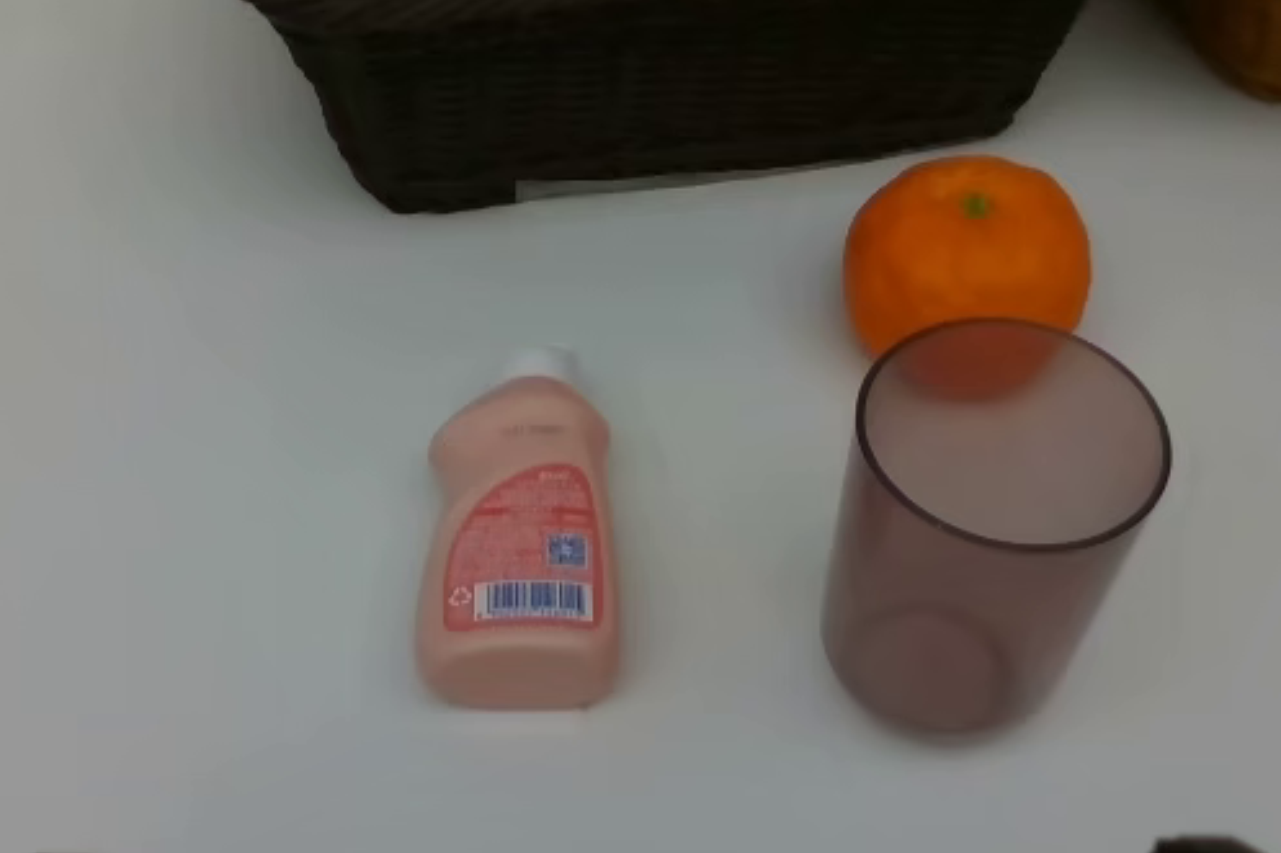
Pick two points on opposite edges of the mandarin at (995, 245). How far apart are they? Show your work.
True span ≈ 7.2 cm
Edges: (842, 266), (1085, 234)
Span in pixels = sqrt((1085 - 842)^2 + (266 - 234)^2) = 245 px
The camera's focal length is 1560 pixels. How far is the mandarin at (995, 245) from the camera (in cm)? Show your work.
Distance = focal length * true span / span in pixels = 1560 * 7.2 / 245 = 45.8 cm
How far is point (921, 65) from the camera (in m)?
0.52
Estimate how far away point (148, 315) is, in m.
0.50
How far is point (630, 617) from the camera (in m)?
0.44
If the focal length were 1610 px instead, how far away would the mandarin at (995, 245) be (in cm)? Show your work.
Distance = focal length * true span / span in pixels = 1610 * 7.2 / 245 = 47.3 cm
